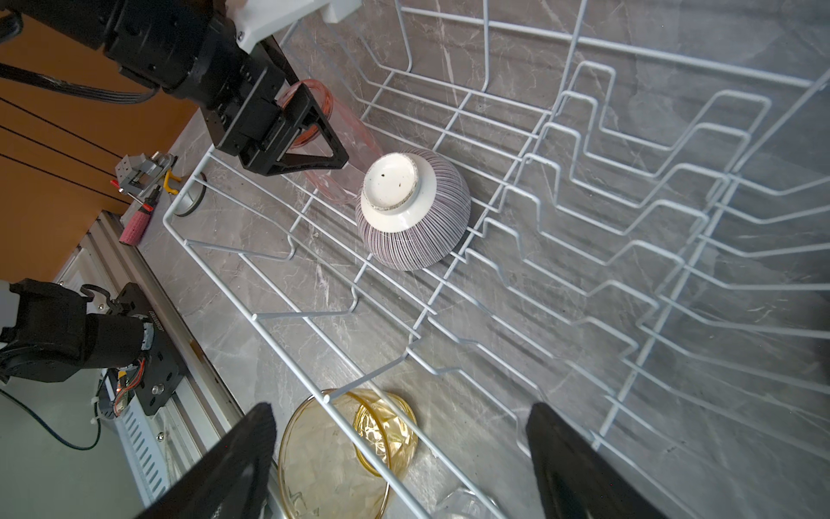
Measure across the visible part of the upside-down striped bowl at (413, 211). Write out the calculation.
Actual span ~ 10.0 cm
Edge pixels: (356, 198), (467, 222)
Span in the image = sqrt((467 - 356)**2 + (222 - 198)**2) = 114 px
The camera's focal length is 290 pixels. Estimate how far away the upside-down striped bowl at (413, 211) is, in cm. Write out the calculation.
Depth = focal length * actual span / span in the image = 290 * 10.0 / 114 = 25.4 cm
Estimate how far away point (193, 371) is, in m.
0.372
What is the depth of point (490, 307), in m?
0.266
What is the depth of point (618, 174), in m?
0.258
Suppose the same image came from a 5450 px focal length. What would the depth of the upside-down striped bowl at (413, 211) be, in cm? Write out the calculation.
Depth = focal length * actual span / span in the image = 5450 * 10.0 / 114 = 478.1 cm
